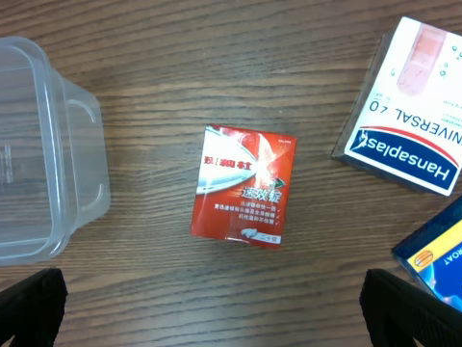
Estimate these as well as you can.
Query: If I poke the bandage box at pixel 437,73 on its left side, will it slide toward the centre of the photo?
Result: no
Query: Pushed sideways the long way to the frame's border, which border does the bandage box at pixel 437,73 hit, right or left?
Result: left
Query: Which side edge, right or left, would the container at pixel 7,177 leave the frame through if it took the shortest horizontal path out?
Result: left
